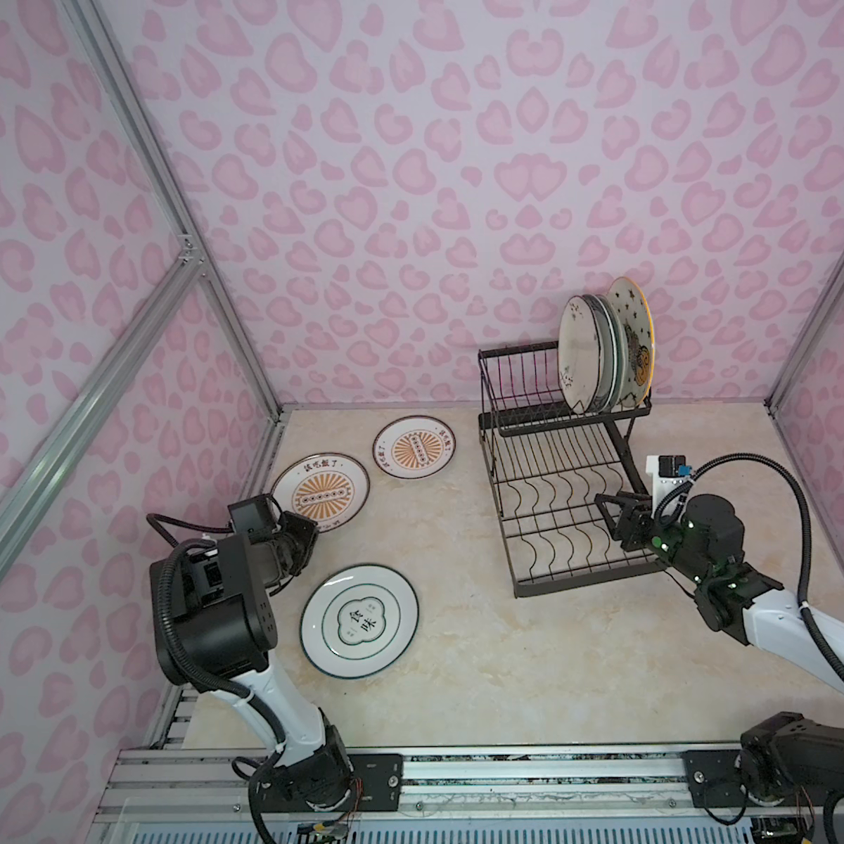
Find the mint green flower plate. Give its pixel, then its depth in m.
(622, 389), 0.836 m
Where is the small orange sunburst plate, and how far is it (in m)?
(410, 445), 1.152 m
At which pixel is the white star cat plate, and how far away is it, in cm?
(630, 297), 87.7 cm
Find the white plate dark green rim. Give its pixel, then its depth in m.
(606, 325), 0.809 m
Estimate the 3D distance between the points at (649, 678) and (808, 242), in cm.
82.5
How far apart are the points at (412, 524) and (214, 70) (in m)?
0.788
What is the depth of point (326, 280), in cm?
102.4
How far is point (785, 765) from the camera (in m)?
0.621
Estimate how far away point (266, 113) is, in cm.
80.9
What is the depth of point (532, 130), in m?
0.837
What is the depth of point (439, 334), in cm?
112.0
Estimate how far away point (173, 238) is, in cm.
90.5
